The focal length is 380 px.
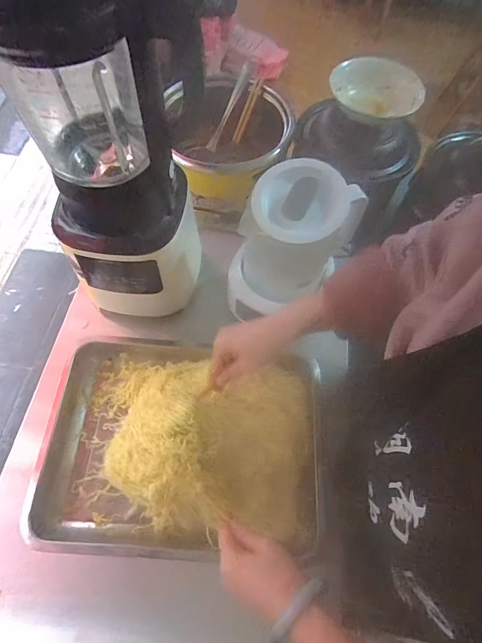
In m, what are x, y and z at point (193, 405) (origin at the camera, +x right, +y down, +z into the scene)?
(-0.057, 0.101, 0.453)

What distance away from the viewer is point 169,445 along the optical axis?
428 mm

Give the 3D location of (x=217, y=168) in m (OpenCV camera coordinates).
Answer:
(-0.044, -0.290, 0.710)

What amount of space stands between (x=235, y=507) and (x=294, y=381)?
0.191 m

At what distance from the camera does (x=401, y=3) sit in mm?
2123

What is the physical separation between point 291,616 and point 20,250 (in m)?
1.923

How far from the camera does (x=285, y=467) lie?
510mm

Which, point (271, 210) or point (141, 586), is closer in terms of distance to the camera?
point (271, 210)

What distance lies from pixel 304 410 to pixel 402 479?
0.222m

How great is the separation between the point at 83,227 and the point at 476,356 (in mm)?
458

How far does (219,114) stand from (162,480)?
843 millimetres

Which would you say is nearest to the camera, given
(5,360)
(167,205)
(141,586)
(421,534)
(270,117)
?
(421,534)

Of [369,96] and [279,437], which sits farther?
[369,96]

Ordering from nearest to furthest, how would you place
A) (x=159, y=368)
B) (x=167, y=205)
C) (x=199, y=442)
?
(x=199, y=442), (x=167, y=205), (x=159, y=368)

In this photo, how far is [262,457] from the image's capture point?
50.5cm

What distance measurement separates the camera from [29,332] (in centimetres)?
169.0

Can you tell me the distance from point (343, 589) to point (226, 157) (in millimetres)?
757

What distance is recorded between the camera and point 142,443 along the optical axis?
42.7 cm

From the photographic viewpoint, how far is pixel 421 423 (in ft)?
1.017

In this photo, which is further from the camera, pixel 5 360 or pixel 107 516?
pixel 5 360

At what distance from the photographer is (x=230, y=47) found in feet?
6.726

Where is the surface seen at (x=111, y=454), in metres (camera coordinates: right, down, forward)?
(-0.151, 0.155, 0.440)

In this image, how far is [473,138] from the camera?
750 mm
